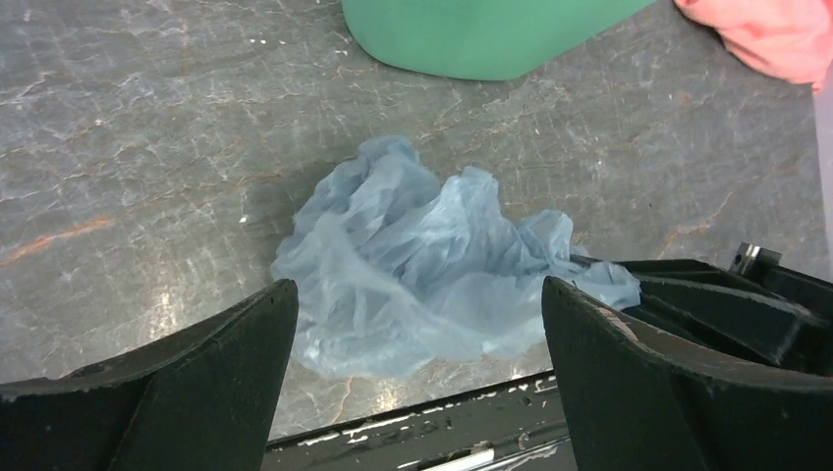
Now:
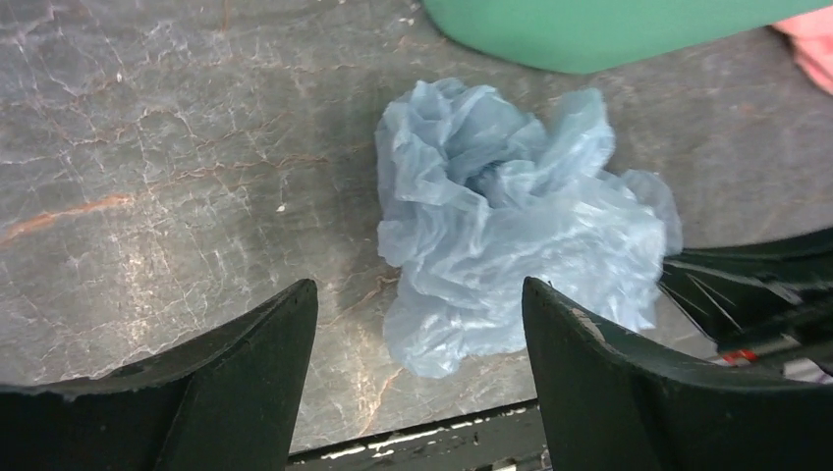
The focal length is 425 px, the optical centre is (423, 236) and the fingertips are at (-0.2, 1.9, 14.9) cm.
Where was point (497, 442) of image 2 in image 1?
[471, 426]
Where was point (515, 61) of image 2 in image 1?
[444, 75]
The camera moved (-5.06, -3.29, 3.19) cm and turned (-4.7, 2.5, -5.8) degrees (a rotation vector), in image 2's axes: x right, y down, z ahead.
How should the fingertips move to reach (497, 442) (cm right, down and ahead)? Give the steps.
In image 1: (471, 426)
Lens distortion: small
With the camera's turn undone = (471, 426) rotated by (4.7, -2.5, 5.8) degrees = (434, 388)
Parallax in x = 434 - 497 = -63 px
Pixels from centre = 434 - 423 = 11 px
Depth = (focal length * move right - pixels from centre * move ahead) / parallax = (425 * (-5.06) - 11 * 3.19) / (-63) = (-2150.5 - 35.09) / (-63) = -2185.59 / (-63) = 34.7 cm
Right of the camera = (x - centre x) * depth / focal length = (497 - 423) * 34.7 / 425 = 6.0 cm
Down from the camera = (y - centre y) * depth / focal length = (442 - 236) * 34.7 / 425 = 16.8 cm
From the fingertips = (right, down, depth) - fingertips = (6.0, 16.8, 34.7) - (-0.2, 1.9, 14.9) = (6.2, 14.9, 19.8) cm
Between the fingers? no
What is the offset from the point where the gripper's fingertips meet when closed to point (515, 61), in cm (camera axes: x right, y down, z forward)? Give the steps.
In image 1: (444, 75)
Lens distortion: small
With the camera's turn undone = (444, 75) rotated by (4.7, -2.5, 5.8) degrees = (444, 36)
Parallax in x = 444 - 515 = -71 px
Pixels from centre = 444 - 423 = 21 px
Depth = (focal length * move right - pixels from centre * move ahead) / parallax = (425 * (-5.06) - 21 * 3.19) / (-71) = (-2150.5 - 66.99) / (-71) = -2217.49 / (-71) = 31.2 cm
Right of the camera = (x - centre x) * depth / focal length = (515 - 423) * 31.2 / 425 = 6.8 cm
Down from the camera = (y - centre y) * depth / focal length = (61 - 236) * 31.2 / 425 = -12.8 cm
From the fingertips = (right, down, depth) - fingertips = (6.8, -12.8, 31.2) - (-0.2, 1.9, 14.9) = (7.0, -14.7, 16.3) cm
Between the fingers? no
